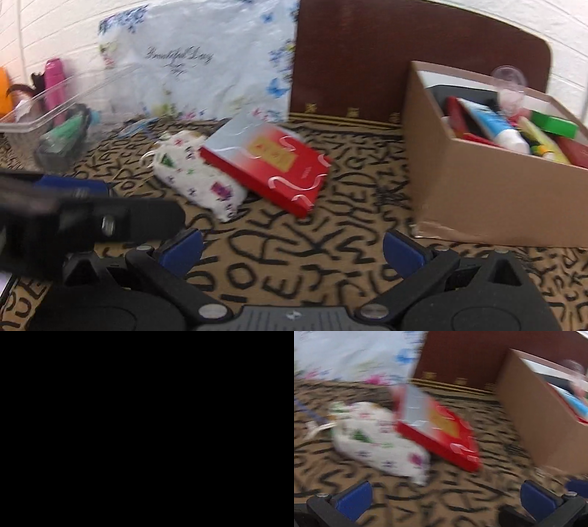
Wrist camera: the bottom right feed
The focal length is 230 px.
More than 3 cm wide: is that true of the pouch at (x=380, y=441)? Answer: yes
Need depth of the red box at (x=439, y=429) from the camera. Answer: about 31.1 cm
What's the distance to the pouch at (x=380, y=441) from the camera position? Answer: about 26.0 cm
